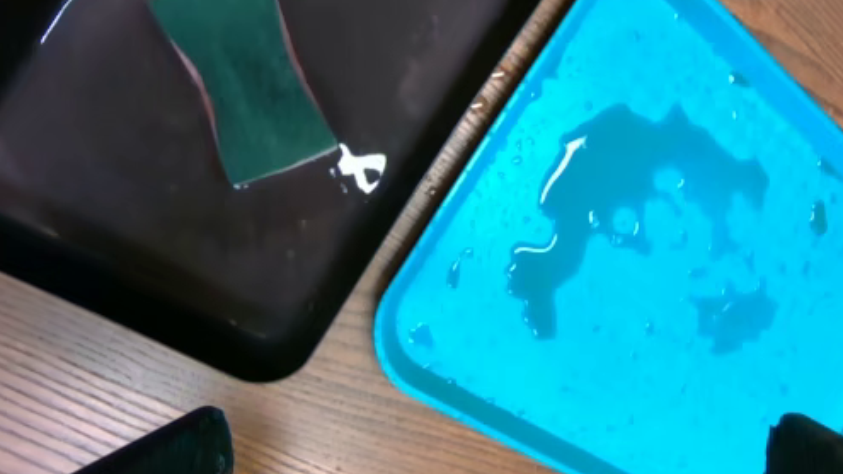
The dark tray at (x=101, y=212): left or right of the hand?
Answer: left
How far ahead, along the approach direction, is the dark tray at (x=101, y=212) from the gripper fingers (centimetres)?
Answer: 17.9
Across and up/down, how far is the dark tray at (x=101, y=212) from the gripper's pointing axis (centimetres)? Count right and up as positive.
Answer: [-19.6, -3.4]
